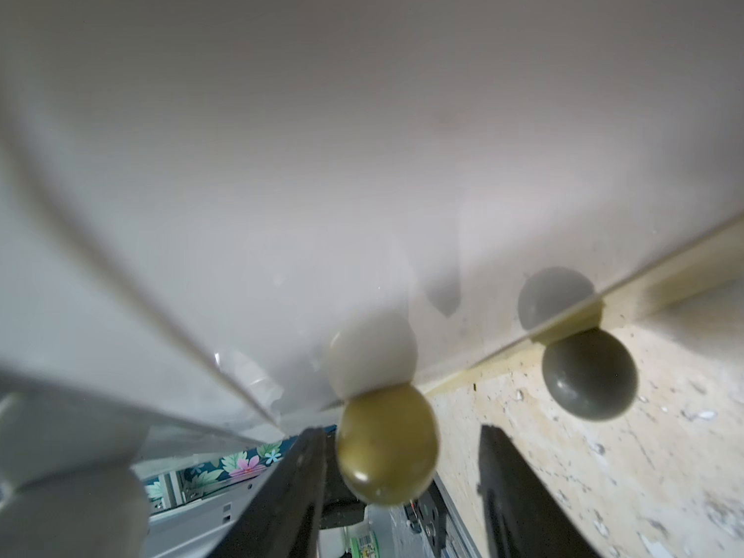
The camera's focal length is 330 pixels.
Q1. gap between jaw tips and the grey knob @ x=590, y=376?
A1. I'd put it at 6.4 cm.

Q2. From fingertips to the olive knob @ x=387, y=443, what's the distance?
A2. It measures 1.3 cm.

